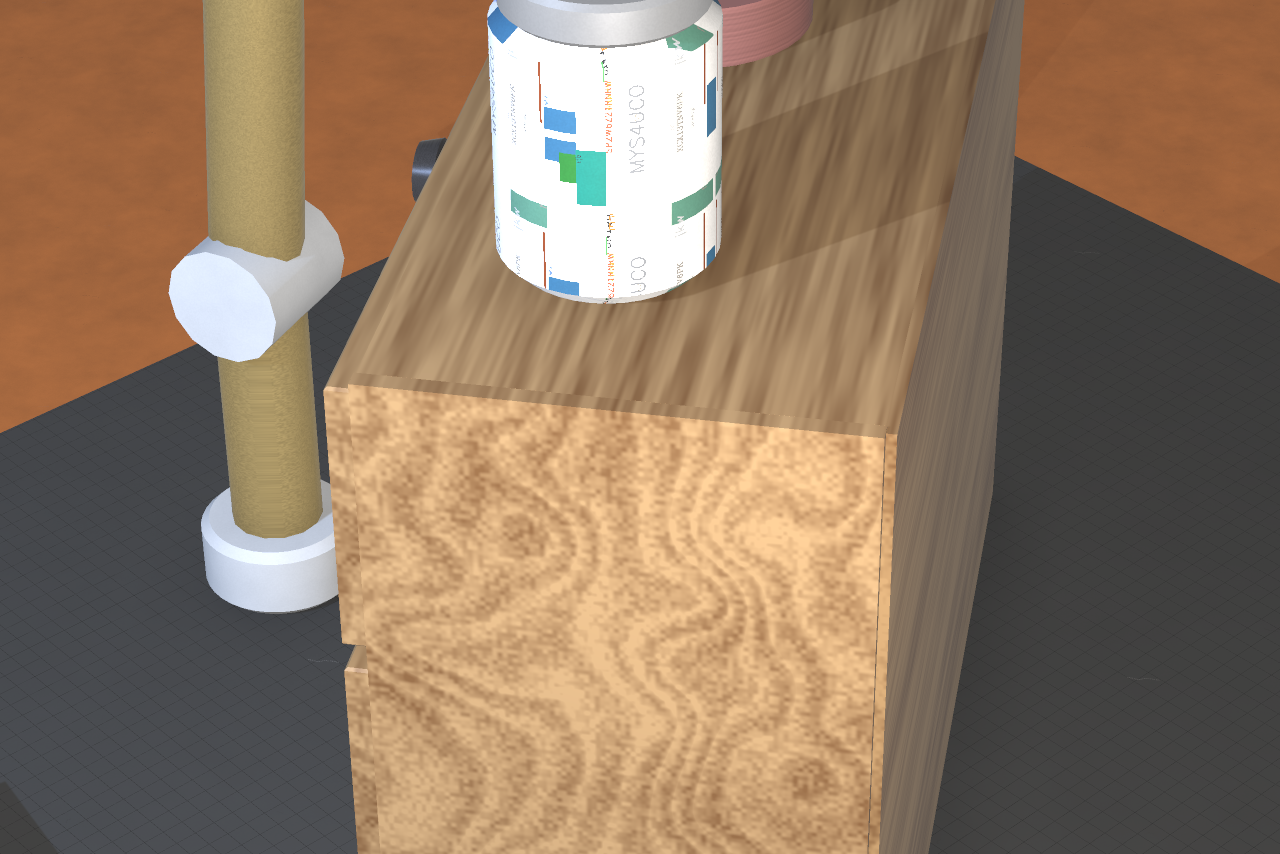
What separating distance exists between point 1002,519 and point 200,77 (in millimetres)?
1892

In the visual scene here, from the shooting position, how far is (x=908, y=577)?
1.105 m

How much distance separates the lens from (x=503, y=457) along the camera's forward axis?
103.2 cm

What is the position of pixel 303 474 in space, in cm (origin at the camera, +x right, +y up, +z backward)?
(-15.3, -2.2, -148.2)

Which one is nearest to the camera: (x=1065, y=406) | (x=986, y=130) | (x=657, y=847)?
(x=657, y=847)

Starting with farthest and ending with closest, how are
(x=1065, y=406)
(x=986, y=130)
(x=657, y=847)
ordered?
(x=1065, y=406) > (x=986, y=130) > (x=657, y=847)

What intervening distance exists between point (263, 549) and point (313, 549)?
0.074 ft

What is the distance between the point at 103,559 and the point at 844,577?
0.599 meters

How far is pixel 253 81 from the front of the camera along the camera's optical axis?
53.47 inches

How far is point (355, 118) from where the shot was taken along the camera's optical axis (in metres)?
3.231

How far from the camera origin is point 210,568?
1.507 metres

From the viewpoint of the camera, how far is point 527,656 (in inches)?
42.34

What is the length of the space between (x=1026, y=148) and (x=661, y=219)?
7.103 feet

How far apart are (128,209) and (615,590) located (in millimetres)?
2105

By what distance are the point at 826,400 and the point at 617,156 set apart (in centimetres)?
10.1

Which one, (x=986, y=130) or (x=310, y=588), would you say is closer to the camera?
(x=986, y=130)

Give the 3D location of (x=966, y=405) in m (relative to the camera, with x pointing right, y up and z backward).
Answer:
(0.132, 0.009, -1.317)

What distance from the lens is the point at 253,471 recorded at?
4.837 feet

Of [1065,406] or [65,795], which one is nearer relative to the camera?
[65,795]

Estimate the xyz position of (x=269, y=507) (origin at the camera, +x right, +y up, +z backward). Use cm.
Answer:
(-16.8, -3.7, -148.4)

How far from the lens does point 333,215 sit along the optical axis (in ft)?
10.090

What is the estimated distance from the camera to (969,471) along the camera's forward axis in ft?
4.530
